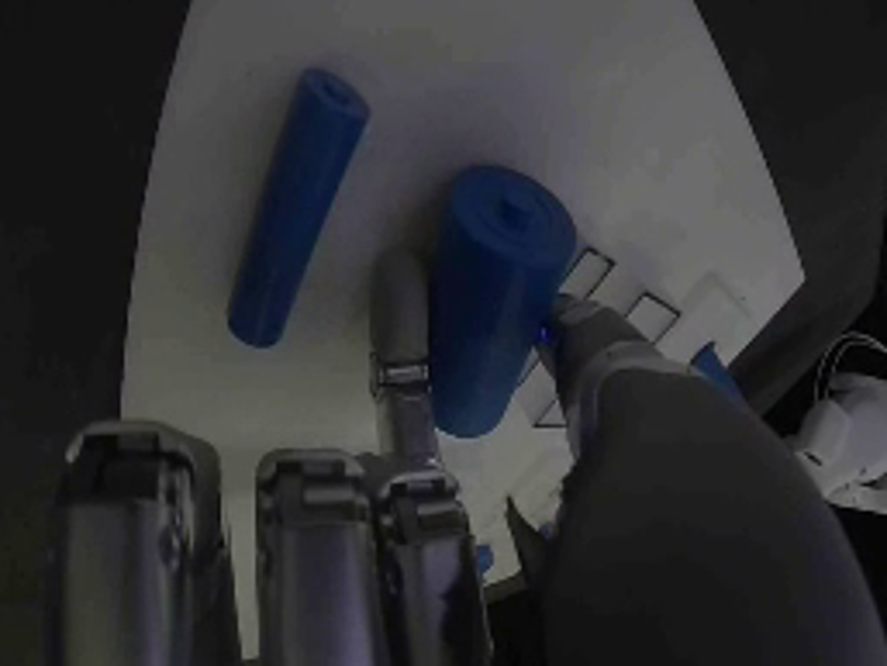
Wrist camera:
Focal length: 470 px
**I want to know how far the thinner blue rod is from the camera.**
Roughly 3.1 in

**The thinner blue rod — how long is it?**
Roughly 2.0 in

